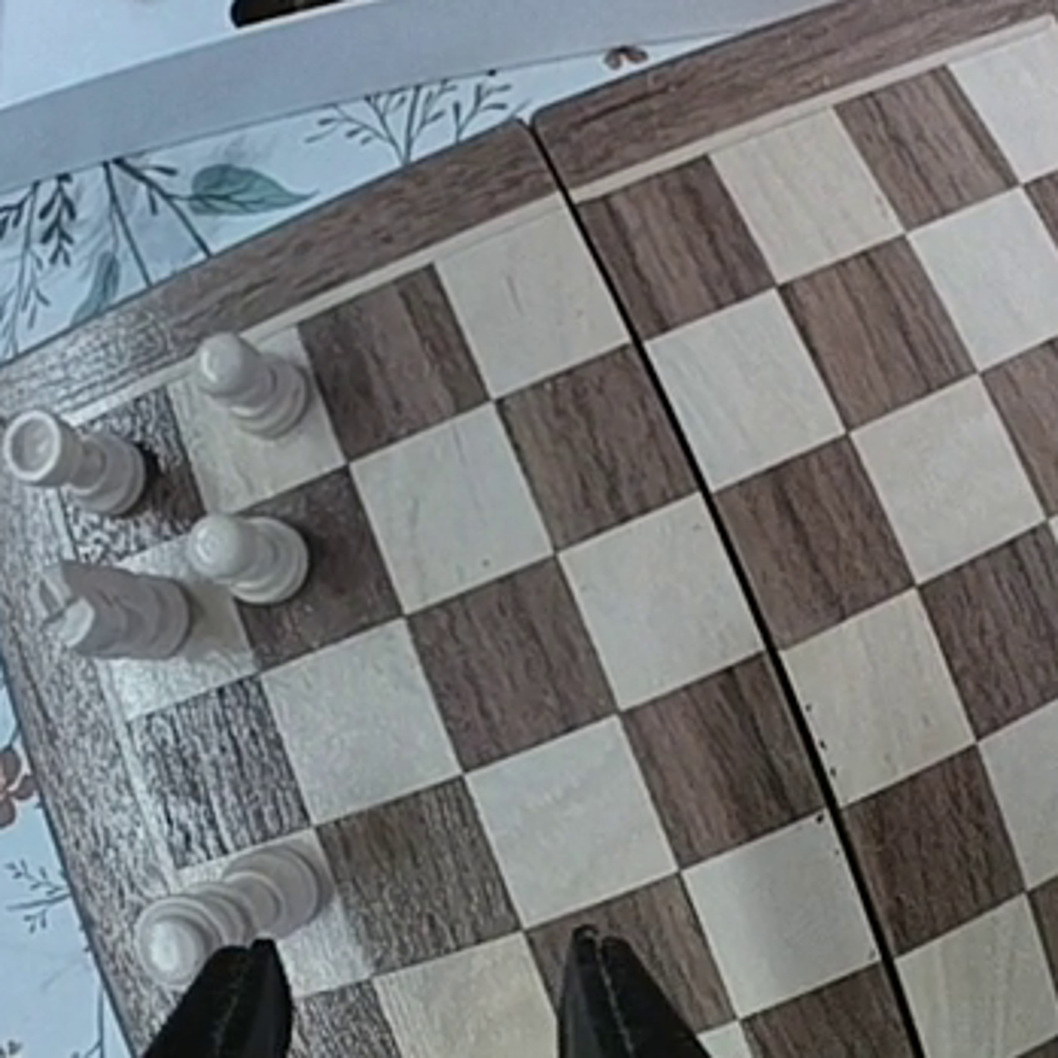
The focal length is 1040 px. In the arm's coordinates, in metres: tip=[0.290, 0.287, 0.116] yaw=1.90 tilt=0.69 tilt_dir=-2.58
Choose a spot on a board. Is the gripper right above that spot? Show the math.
Board: at (819, 469)
Going straight down, the gripper lands at: (505, 854)
Gap right in the picture ≈ 0.059 m
Gap up in the picture ≈ 0.065 m
Picture right, in the arm's axes = (cos(yaw), sin(yaw)) = (cos(1.90), sin(1.90)) = (-0.323, 0.946)
Picture up, in the arm's axes = (-sin(yaw), cos(yaw)) = (-0.946, -0.323)
Move = gap right · picture right + gap up · picture up = 0.059 · (-0.323, 0.946) + 0.065 · (-0.946, -0.323) = (-0.081, 0.035) m
New position = tip + move = (0.290, 0.287) + (-0.081, 0.035) = (0.209, 0.322) m
Length of the move = √((-0.081)² + 0.035²) = 0.088 m
Lined up (within 0.02 m)? 0.088 ≥ 0.02, so no
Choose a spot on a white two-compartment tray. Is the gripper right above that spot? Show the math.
White two-compartment tray: at (22, 68)
Going straight down, the gripper lands at: (505, 854)
Gap right in the picture ≈ -0.128 m
Gap up in the picture ≈ 0.196 m
Picture right, in the arm's axes = (cos(yaw), sin(yaw)) = (cos(1.90), sin(1.90)) = (-0.323, 0.946)
Picture up, in the arm's axes = (-sin(yaw), cos(yaw)) = (-0.946, -0.323)
Move = gap right · picture right + gap up · picture up = -0.128 · (-0.323, 0.946) + 0.196 · (-0.946, -0.323) = (-0.144, -0.184) m
New position = tip + move = (0.290, 0.287) + (-0.144, -0.184) = (0.146, 0.103) m
Length of the move = √((-0.144)² + (-0.184)²) = 0.234 m
Lined up (within 0.02 m)? 0.234 ≥ 0.02, so no
